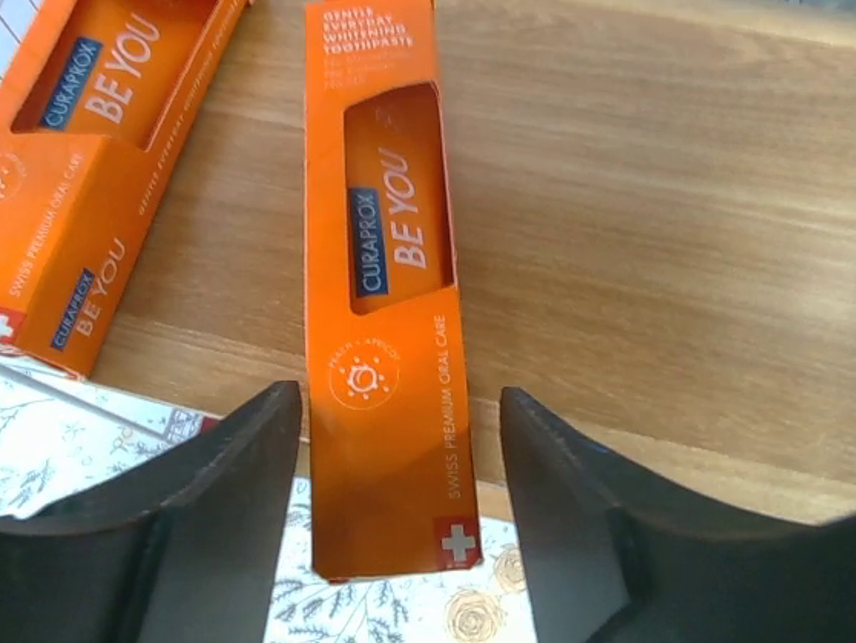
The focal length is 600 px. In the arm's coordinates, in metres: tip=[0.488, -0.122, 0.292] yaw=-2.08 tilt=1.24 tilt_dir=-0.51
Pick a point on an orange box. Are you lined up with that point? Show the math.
Orange box: pixel (387, 369)
Going straight down, the gripper lands at: (398, 397)
Error right in the picture ≈ -0.002 m
Error up in the picture ≈ 0.001 m
Picture right, in the arm's axes = (cos(yaw), sin(yaw)) = (cos(-2.08), sin(-2.08)) = (-0.487, -0.873)
Picture up, in the arm's axes = (-sin(yaw), cos(yaw)) = (0.873, -0.487)
Move = error right * picture right + error up * picture up = -0.002 * (-0.487, -0.873) + 0.001 * (0.873, -0.487) = (0.002, 0.001) m
New position = tip + move = (0.488, -0.122) + (0.002, 0.001) = (0.490, -0.121) m
Distance to move = sqrt(0.002^2 + 0.001^2) = 0.002 m
Lined up (within 0.02 m)? 0.002 < 0.02, so yes
